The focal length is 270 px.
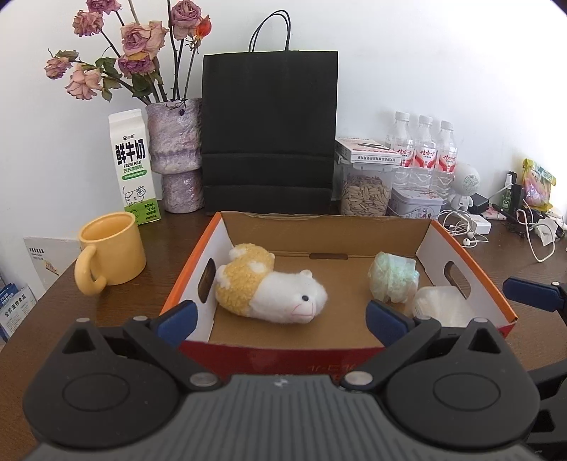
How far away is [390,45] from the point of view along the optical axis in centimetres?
44.3

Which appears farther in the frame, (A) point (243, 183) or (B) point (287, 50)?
(A) point (243, 183)

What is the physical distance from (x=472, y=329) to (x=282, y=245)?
12.88 inches

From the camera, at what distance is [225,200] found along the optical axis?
1.703 ft

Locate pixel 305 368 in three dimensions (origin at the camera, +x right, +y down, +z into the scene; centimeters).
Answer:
(1.8, 9.9, 18.2)

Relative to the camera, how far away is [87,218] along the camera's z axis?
2.230ft

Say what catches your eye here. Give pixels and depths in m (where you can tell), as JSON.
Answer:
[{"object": "vase", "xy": [177, 153], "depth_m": 0.467}, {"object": "black paper bag", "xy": [269, 131], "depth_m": 0.458}, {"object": "plush toy", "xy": [271, 289], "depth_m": 0.261}, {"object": "milk carton", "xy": [134, 167], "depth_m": 0.439}, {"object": "dark wooden table", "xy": [50, 312]}, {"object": "clear plastic bag", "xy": [439, 307]}]

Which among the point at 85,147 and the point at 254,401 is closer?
the point at 254,401

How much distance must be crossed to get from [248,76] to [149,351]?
47.6 cm

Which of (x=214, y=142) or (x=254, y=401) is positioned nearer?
(x=254, y=401)

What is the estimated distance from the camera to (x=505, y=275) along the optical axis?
34.2cm

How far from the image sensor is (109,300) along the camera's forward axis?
0.971 feet

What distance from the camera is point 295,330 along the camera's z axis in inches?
10.73

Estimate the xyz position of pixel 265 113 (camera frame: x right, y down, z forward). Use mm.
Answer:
(-30, -224, 443)

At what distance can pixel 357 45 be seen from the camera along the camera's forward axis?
1.484 ft

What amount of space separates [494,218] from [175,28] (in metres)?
0.843

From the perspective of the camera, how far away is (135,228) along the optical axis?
1.109ft

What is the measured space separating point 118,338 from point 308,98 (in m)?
0.457
